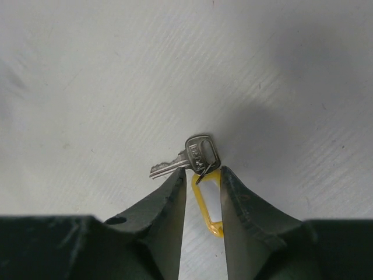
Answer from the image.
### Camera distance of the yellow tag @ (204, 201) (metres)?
Somewhere near 0.167 metres.

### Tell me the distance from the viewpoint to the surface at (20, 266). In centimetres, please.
Estimated at 3.1 centimetres.

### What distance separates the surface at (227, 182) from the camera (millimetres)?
Somewhere near 113 millimetres.

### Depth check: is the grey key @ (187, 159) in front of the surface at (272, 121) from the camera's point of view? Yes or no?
No

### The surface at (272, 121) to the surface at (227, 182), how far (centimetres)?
Best guess: 5.2 centimetres.

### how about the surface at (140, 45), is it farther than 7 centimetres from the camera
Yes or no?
Yes

